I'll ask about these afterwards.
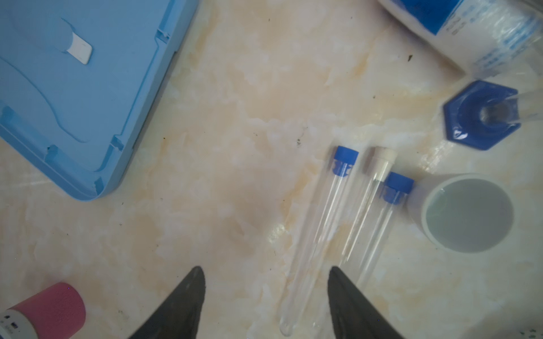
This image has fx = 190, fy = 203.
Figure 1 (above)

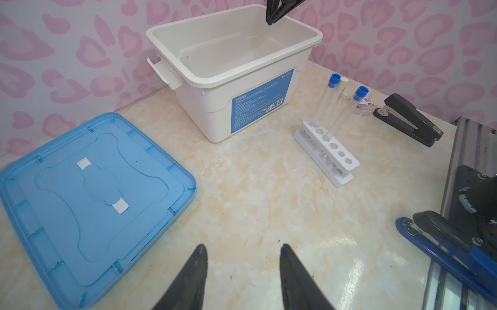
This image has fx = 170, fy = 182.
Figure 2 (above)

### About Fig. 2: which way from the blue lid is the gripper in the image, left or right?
right

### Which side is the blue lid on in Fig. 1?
right

